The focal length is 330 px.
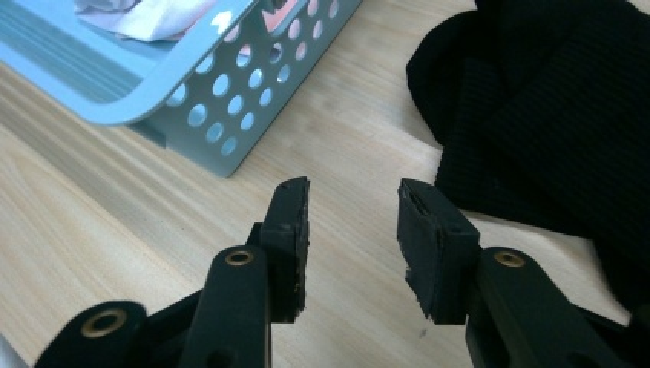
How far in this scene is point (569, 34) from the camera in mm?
143

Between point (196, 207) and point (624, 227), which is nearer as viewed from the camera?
point (624, 227)

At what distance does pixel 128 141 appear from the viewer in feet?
0.646

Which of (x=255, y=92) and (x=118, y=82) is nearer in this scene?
(x=255, y=92)

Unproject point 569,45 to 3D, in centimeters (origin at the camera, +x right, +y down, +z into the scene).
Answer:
(10.5, -5.9, 14.1)

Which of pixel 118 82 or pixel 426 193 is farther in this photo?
pixel 118 82

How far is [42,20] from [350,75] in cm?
22.7

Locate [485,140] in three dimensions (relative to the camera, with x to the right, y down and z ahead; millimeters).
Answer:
(71, -19, 147)

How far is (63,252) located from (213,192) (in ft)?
0.299

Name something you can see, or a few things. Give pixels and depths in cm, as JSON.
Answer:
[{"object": "black knitted cloth", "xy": [552, 100], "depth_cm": 13.8}]

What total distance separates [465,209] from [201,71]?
0.402ft

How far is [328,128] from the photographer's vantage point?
0.179 metres

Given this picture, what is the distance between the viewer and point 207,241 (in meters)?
0.171

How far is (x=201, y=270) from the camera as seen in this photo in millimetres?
167

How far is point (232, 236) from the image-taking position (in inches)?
6.69

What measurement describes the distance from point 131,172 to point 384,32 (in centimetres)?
16.6

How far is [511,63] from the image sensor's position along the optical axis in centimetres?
15.0

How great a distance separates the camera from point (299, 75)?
179mm
